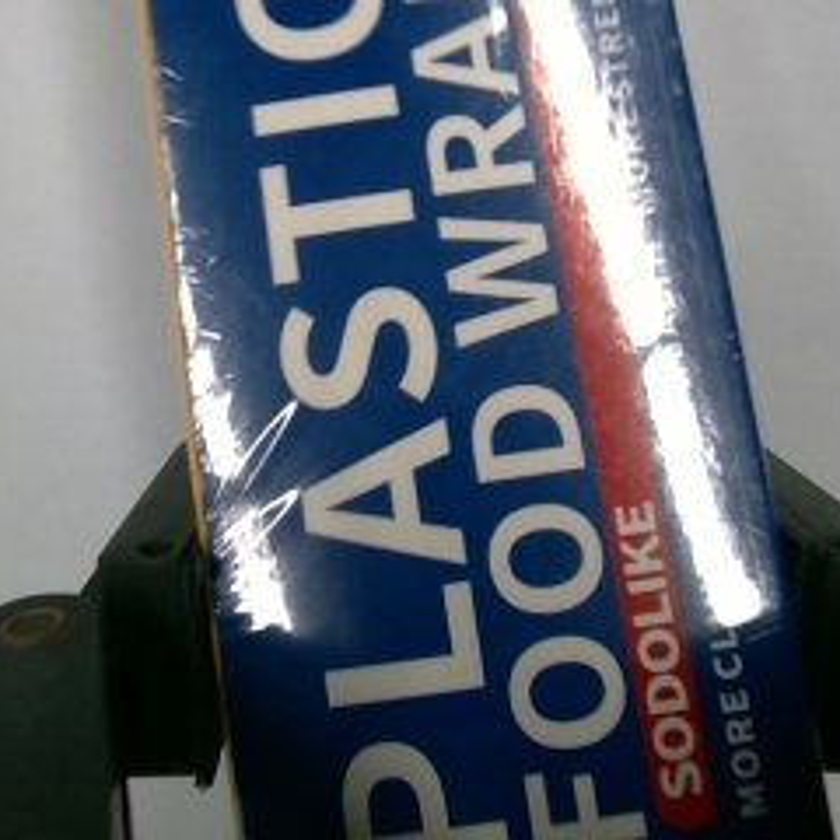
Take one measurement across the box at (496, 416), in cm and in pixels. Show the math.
Actual span ≈ 5.3 cm
Edges: (198, 453), (743, 387)
Span in the image = sqrt((743 - 198)^2 + (453 - 387)^2) = 549 px
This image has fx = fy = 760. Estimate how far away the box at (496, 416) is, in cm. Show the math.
Distance = focal length * actual span / span in the image = 760 * 5.3 / 549 = 7.3 cm
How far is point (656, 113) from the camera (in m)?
0.077
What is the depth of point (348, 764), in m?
0.070
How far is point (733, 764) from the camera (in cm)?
6.9
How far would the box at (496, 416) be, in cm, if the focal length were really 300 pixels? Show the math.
Distance = focal length * actual span / span in the image = 300 * 5.3 / 549 = 2.9 cm
